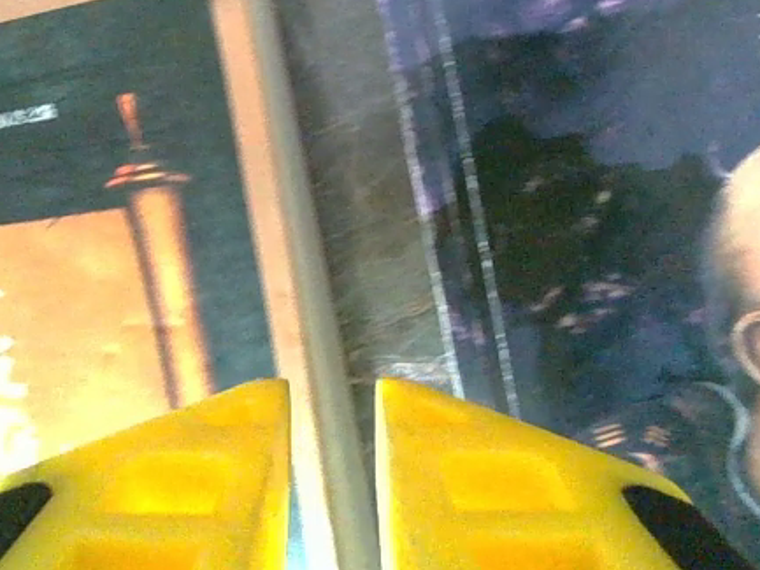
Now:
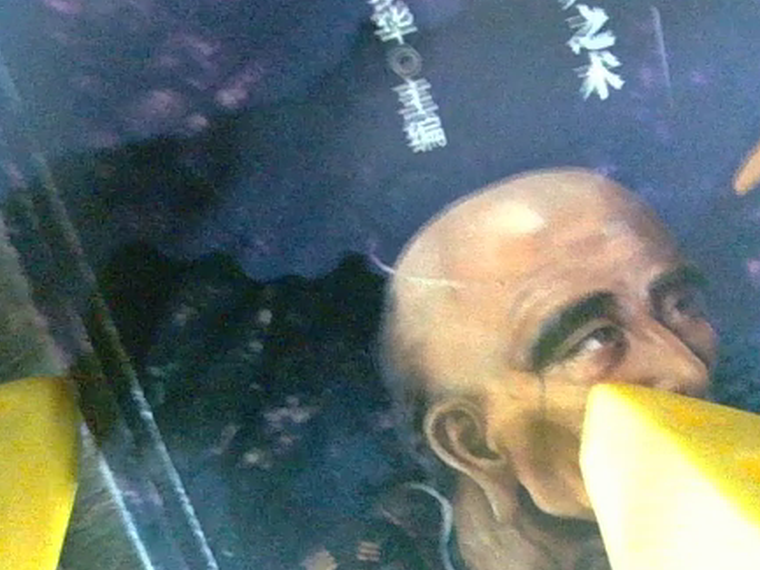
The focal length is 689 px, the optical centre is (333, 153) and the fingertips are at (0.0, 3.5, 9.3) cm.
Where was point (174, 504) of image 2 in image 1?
[493, 347]
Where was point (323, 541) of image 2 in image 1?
[616, 414]
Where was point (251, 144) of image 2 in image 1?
[620, 46]
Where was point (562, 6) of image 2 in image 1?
out of view
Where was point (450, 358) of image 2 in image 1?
out of view
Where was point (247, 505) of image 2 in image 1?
[555, 363]
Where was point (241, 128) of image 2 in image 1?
[614, 32]
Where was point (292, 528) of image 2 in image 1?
[590, 394]
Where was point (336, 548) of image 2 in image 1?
[626, 423]
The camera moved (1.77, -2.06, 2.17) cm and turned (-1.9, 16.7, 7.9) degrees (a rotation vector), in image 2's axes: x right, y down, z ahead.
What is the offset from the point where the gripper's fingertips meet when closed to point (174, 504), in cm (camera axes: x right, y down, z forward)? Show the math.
Match in image 1: (493, 347)
Lens distortion: small
Corrected for the turn = (493, 347) rotated by (1.9, -16.7, -7.9) degrees = (312, 308)
Shift in y = 308 - 504 = -196 px
Pixels from centre = 308 - 153 = 155 px
Depth = (focal length × move down - pixels from centre × move ahead) / shift = (689 × (-2.06) - 155 × 2.17) / (-196) = (-1419.34 - 336.35) / (-196) = -1755.69 / (-196) = 9.0 cm
Right of the camera = (x - centre x) × depth / focal length = (174 - 333) × 9.0 / 689 = -2.1 cm
Down from the camera = (y - centre y) × depth / focal length = (504 - 153) × 9.0 / 689 = 4.6 cm
From the fingertips = (right, down, depth) - fingertips = (-2.1, 4.6, 9.0) - (0.0, 3.5, 9.3) = (-2.1, 1.1, -0.3) cm
If I closed now, would that point be between the fingertips? maybe
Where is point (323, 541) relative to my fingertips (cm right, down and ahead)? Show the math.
Match in image 1: (616, 414)
Lens distortion: small
Corrected for the turn = (616, 414) rotated by (1.9, -16.7, -7.9) degrees = (428, 345)
Shift in y = 345 - 541 = -196 px
Pixels from centre = 345 - 153 = 192 px
Depth = (focal length × move down - pixels from centre × move ahead) / shift = (689 × (-2.06) - 192 × 2.17) / (-196) = (-1419.34 - 416.64) / (-196) = -1835.98 / (-196) = 9.4 cm
Right of the camera = (x - centre x) × depth / focal length = (323 - 333) × 9.4 / 689 = -0.1 cm
Down from the camera = (y - centre y) × depth / focal length = (541 - 153) × 9.4 / 689 = 5.3 cm
From the fingertips = (right, down, depth) - fingertips = (-0.1, 5.3, 9.4) - (0.0, 3.5, 9.3) = (-0.1, 1.8, 0.1) cm
If I closed now, would that point be between the fingertips? maybe
